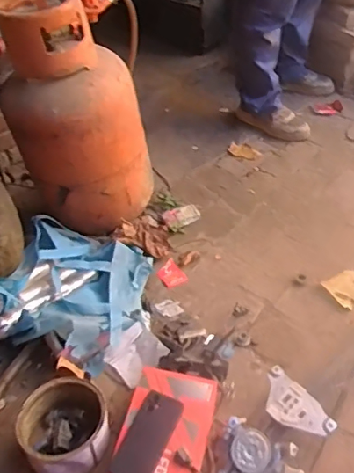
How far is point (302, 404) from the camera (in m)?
0.976
